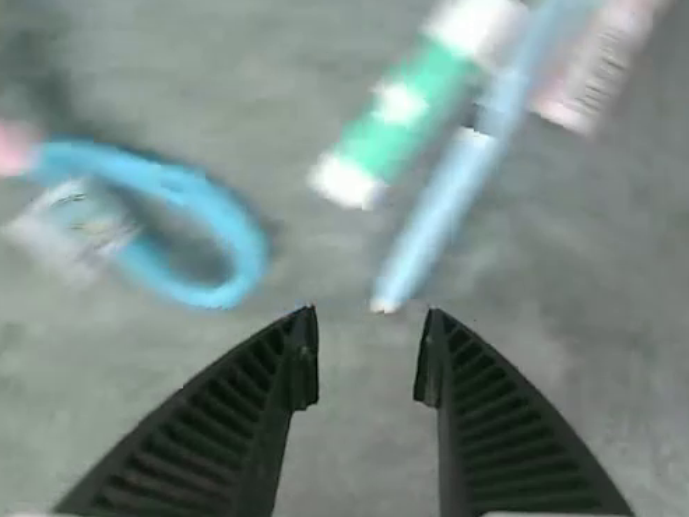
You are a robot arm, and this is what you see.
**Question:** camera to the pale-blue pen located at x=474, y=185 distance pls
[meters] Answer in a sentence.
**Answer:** I'd estimate 0.229 metres.

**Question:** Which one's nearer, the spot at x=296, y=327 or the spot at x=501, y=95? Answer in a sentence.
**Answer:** The spot at x=296, y=327 is nearer.

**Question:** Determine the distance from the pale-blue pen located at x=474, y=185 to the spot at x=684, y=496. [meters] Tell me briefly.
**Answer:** Estimated: 0.158 metres.

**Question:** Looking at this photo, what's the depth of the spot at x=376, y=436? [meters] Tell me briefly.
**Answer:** About 0.258 metres from the camera.

